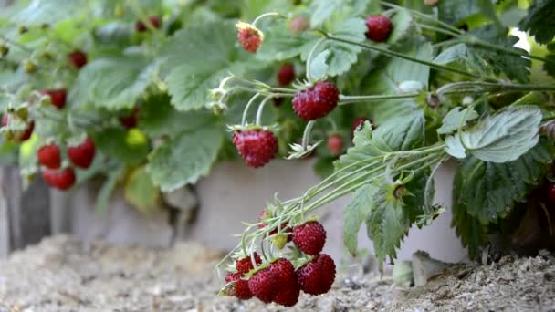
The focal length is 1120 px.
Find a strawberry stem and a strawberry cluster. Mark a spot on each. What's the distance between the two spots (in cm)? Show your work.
Strawberry stem: at (409, 57), depth ≈ 39.6 cm
Strawberry cluster: at (284, 270), depth ≈ 37.3 cm
Difference across the image ≈ 8.5 cm
Depth difference = 39.6 − 37.3 = 2.3 cm
Distance = √(difference across the image² + depth difference²) = √(8.5² + 2.3²) = 8.8 cm
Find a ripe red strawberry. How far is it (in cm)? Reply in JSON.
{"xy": [316, 100], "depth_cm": 38.2}
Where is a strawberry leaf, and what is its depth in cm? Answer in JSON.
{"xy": [201, 62], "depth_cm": 51.5}
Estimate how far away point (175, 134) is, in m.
0.559
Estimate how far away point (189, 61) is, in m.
0.523
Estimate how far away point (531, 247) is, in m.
0.424
